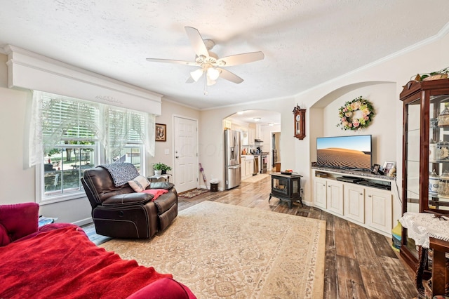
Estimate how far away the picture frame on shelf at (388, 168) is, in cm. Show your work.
Opposite edges: (395, 161), (384, 174)
Real size ≈ 24.8 cm
Apparent size = √((395 − 384)² + (174 − 161)²) = 17 px
Focal length ≈ 180 px
Depth = focal length × real size / apparent size = 180 × 24.8 / 17 = 262.6 cm
